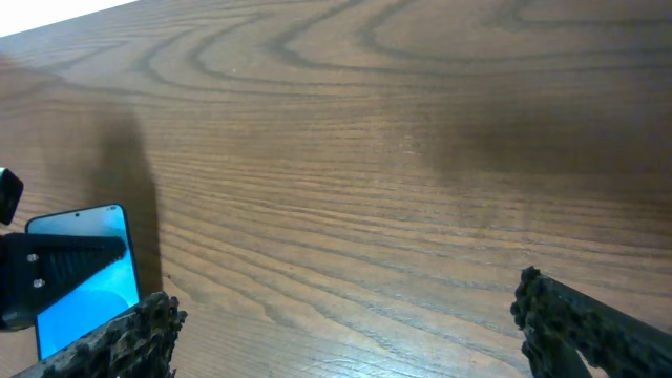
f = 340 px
Question: Along the approach direction, how far must the gripper still advance to reach the phone? Round it.
Answer: That'd be 0.16 m.

Question: Tell me if the phone is further right than the fingers. Yes or no?
Answer: no

